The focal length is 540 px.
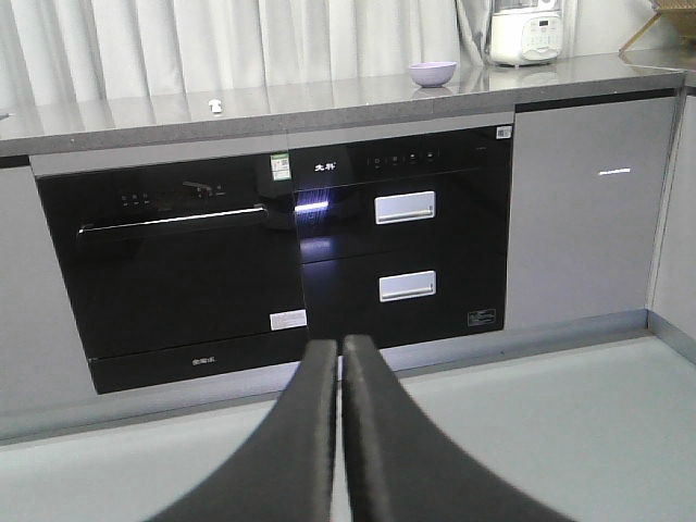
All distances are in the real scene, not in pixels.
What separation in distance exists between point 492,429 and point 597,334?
0.562 m

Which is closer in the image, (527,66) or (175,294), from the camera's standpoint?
(175,294)

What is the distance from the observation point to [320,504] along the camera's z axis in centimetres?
6.3

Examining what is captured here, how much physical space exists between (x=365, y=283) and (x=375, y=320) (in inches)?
4.94

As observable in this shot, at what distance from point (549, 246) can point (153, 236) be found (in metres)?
1.079

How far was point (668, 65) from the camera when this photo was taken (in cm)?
153.4

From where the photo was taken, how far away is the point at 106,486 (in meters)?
1.323

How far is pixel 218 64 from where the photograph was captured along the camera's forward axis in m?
1.831

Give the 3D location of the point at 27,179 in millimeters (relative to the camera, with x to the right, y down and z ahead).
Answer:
(-699, -136, 1243)

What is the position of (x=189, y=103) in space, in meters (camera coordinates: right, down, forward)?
(-0.420, -0.392, 1.571)

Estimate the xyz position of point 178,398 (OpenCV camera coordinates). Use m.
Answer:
(-0.442, 0.450, 1.544)

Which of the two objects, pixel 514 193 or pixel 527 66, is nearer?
pixel 514 193

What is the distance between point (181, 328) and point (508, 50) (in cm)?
134.1

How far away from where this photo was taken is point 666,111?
4.746 feet

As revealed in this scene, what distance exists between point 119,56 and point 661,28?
1916 millimetres

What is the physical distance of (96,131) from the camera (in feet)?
4.028

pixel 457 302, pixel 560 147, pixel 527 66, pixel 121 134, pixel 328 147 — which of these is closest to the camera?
pixel 121 134

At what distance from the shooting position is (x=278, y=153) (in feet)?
4.349

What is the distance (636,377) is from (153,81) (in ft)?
5.695

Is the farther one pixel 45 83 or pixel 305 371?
pixel 45 83

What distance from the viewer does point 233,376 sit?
5.082ft

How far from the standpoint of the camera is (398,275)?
1.513m

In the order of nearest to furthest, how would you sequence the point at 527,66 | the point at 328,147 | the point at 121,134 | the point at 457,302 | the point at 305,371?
the point at 305,371
the point at 121,134
the point at 328,147
the point at 457,302
the point at 527,66
